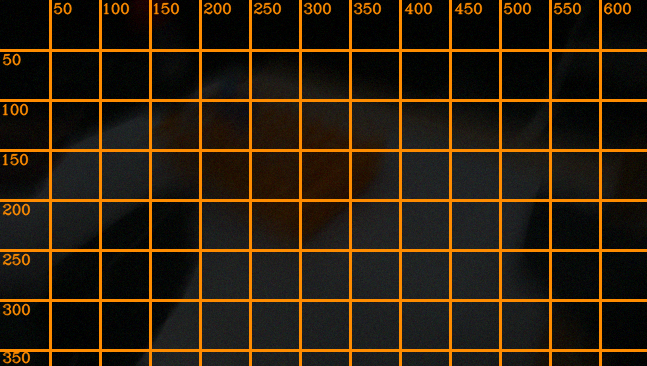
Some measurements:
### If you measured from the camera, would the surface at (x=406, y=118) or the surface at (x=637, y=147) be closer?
surface at (x=637, y=147)

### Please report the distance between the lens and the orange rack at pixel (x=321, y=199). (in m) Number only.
0.267

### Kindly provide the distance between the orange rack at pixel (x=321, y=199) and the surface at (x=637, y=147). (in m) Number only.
0.216

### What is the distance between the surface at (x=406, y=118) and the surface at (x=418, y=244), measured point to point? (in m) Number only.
0.249

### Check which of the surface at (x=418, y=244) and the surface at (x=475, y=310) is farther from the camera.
surface at (x=418, y=244)

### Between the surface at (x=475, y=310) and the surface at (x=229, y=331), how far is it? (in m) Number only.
0.172

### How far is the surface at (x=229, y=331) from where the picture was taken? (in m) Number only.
0.232

